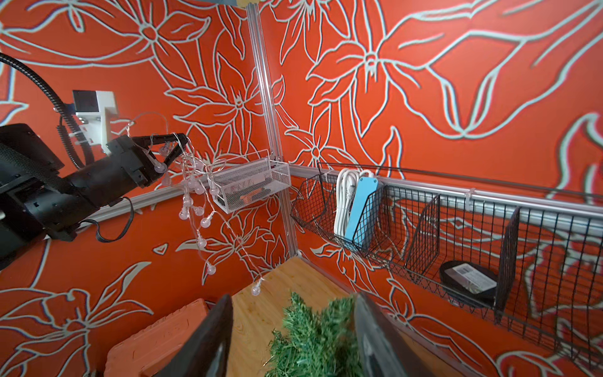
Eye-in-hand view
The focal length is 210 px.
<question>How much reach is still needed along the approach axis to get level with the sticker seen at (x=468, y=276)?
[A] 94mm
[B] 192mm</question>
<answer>[B] 192mm</answer>
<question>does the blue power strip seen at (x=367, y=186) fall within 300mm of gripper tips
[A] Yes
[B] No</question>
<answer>[B] No</answer>
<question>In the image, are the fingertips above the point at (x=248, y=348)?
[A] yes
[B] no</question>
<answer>[A] yes</answer>
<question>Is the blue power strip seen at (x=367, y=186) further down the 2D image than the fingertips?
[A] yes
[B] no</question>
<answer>[B] no</answer>
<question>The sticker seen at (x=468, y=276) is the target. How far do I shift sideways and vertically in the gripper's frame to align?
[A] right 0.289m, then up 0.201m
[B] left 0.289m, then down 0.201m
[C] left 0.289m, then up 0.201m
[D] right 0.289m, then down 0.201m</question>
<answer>[D] right 0.289m, then down 0.201m</answer>
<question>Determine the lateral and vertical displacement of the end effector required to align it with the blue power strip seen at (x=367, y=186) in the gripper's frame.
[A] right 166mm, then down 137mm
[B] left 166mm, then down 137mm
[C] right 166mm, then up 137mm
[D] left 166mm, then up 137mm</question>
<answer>[A] right 166mm, then down 137mm</answer>
